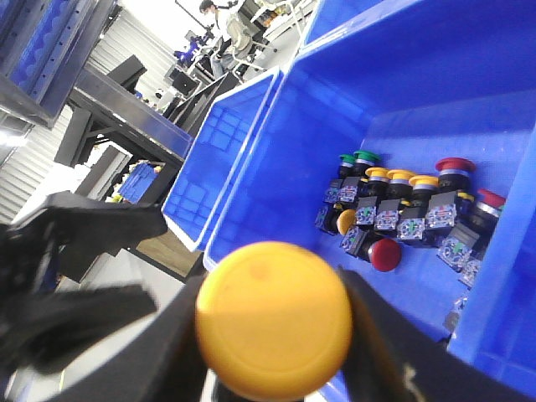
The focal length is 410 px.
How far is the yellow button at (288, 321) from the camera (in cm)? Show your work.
Real span ≈ 3.5 cm
Edge pixels: (196, 321), (351, 321)
Span in the image = 351 - 196 = 155 px
Depth = focal length * real span / span in the image = 410 * 3.5 / 155 = 9.3 cm
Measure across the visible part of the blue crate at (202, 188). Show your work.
Real span ≈ 31.8 cm
Edge pixels: (179, 237), (251, 80)
Span in the image = sqrt((251 - 179)^2 + (237 - 80)^2) = 173 px
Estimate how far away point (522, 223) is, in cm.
19.5
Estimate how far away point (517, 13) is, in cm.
32.9
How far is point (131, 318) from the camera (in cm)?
23.7
